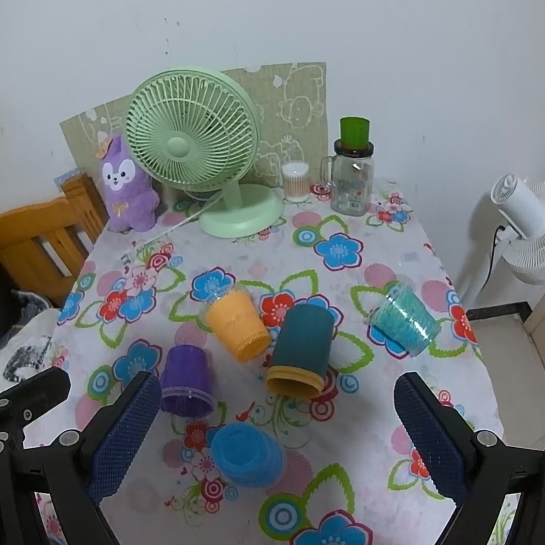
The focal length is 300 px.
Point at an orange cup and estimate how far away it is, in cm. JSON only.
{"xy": [238, 322], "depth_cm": 35.9}
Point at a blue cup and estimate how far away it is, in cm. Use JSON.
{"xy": [248, 454], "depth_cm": 23.8}
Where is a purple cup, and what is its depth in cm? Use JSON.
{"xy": [187, 379], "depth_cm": 30.5}
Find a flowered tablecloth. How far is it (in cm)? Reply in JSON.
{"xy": [376, 468], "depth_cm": 27.8}
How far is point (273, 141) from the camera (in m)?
0.58
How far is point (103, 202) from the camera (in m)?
0.66
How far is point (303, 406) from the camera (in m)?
0.34
